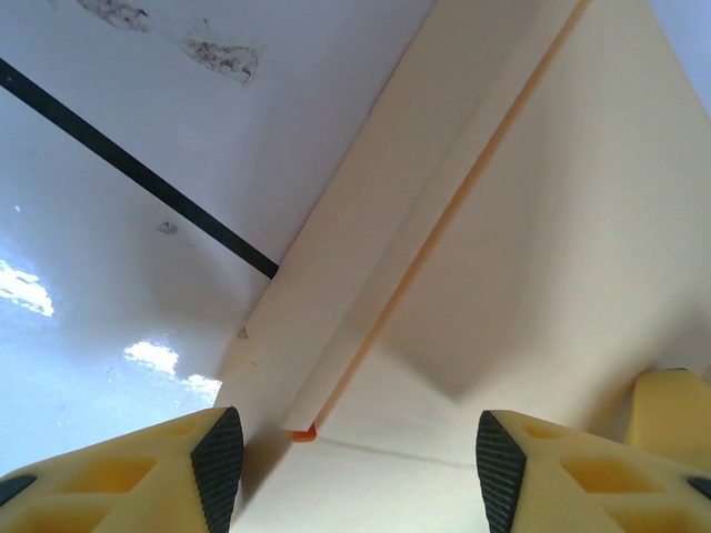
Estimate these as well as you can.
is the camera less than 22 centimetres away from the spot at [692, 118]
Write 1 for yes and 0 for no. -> 1
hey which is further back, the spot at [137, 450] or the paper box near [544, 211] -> The paper box near [544, 211].
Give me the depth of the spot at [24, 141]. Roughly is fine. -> 8 centimetres.
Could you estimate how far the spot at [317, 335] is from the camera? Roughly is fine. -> 9 centimetres.
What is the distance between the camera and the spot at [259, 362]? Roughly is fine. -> 10 centimetres.
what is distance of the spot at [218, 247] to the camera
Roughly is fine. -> 10 centimetres.
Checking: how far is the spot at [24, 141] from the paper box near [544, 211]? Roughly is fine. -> 10 centimetres.
